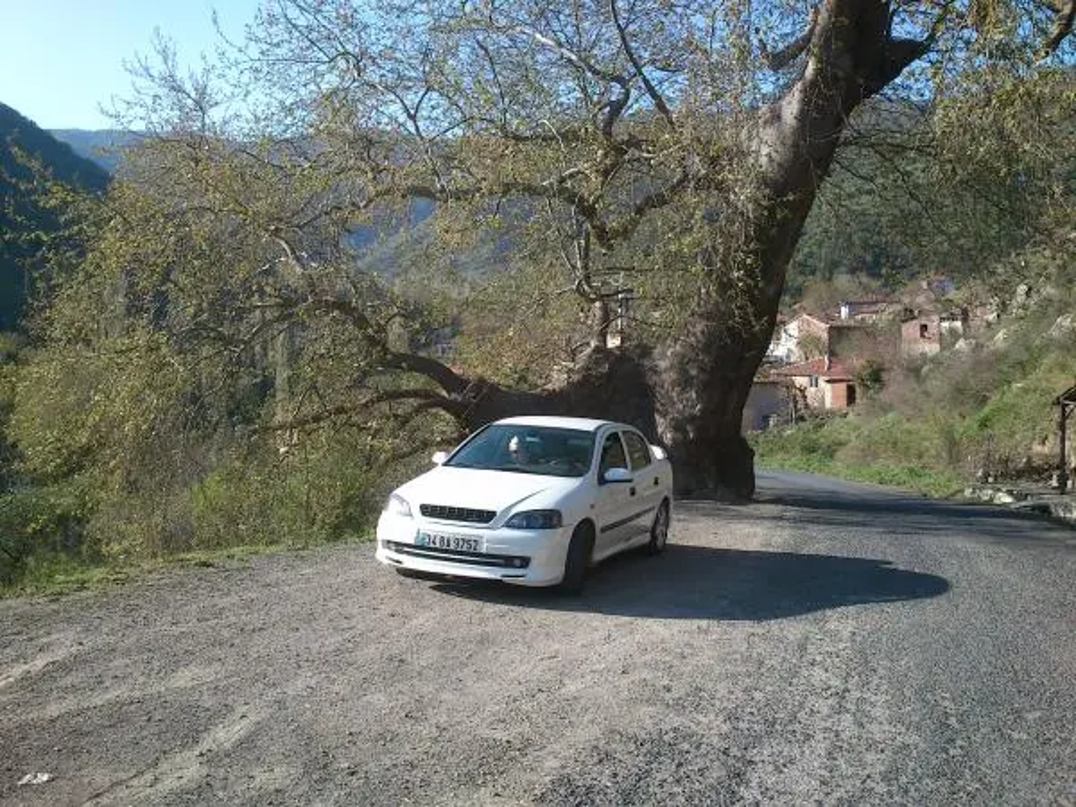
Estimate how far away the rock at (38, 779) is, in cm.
489.1
